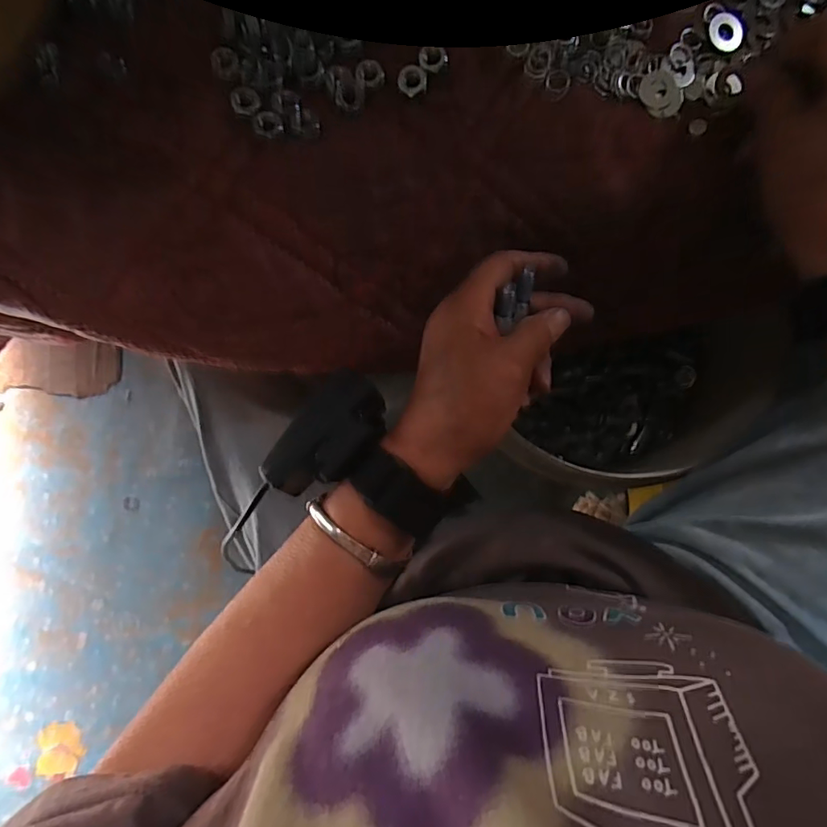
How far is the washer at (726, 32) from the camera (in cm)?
31.0
